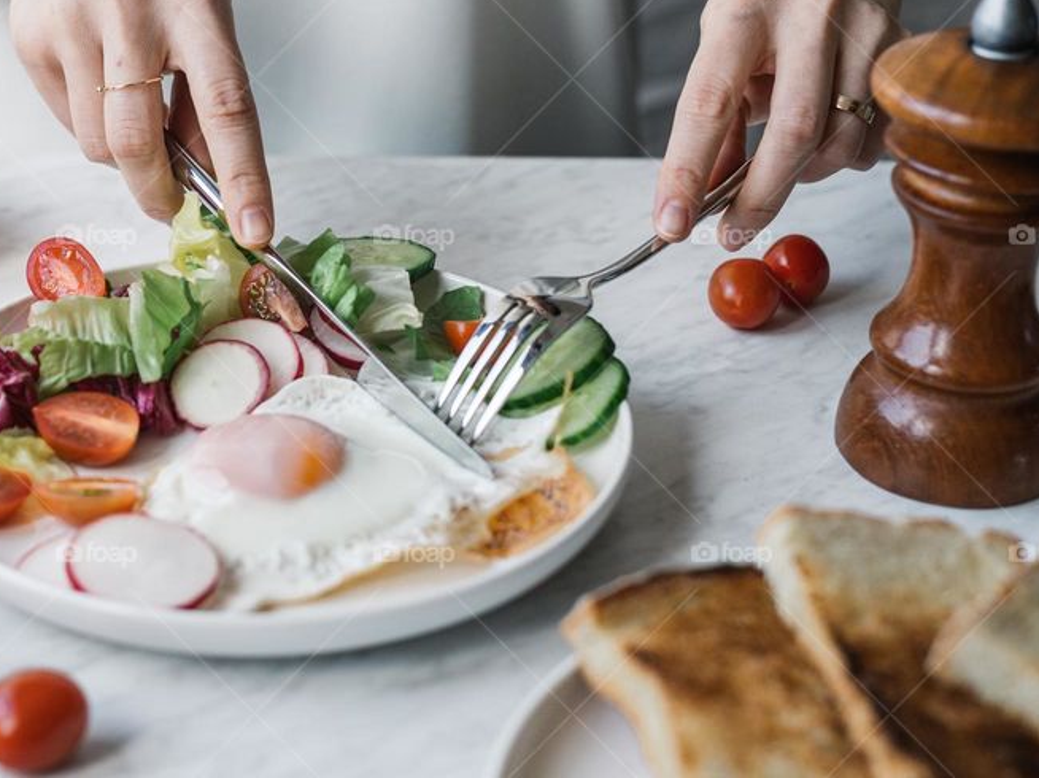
Question: the silver fork near [537, 327] broader than 0.48 in
Answer: Yes.

Question: What is the longest dimension of the radish slice near [143, 562]? No need to be exact.
Answer: 2 in.

Question: How long is the fried egg near [329, 491] physically? No need to be exact.
Answer: 5 in.

